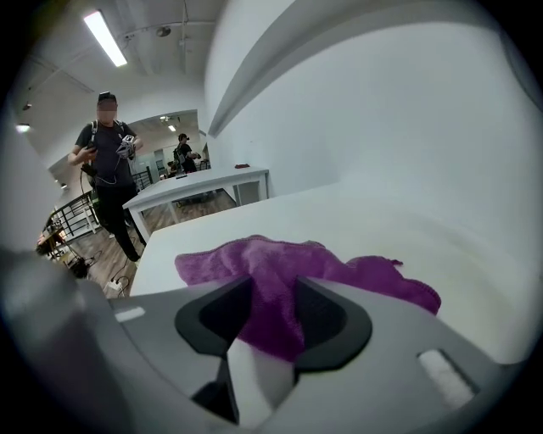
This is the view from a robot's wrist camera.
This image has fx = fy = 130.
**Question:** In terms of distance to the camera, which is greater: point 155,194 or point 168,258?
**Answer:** Point 155,194.

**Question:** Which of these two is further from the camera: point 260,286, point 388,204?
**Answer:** Point 388,204.

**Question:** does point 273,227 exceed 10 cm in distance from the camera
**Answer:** Yes.

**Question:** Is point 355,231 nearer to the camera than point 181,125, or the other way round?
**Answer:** Point 355,231.

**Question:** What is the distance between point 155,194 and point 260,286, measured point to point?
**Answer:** 83.6 cm.

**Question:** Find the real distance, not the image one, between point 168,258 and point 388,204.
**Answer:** 47.0 cm.

